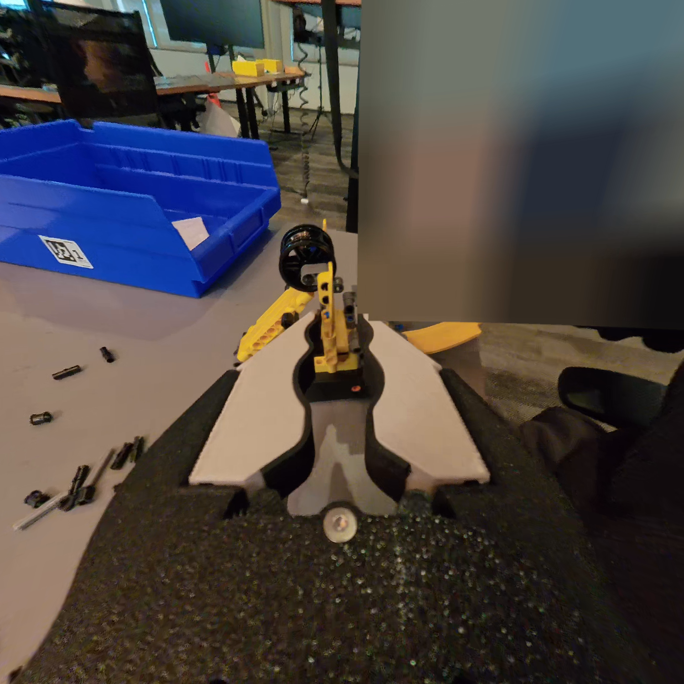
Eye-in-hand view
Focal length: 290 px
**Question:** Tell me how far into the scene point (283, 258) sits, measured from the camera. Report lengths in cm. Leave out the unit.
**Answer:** 15.2

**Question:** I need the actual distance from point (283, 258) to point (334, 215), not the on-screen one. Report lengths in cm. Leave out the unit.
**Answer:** 229.8

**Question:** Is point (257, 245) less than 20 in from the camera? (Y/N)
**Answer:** Y

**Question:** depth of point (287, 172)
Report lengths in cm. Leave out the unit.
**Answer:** 295.6

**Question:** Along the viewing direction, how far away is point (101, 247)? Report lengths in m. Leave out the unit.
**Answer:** 0.266

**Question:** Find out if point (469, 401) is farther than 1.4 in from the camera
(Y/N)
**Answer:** Y

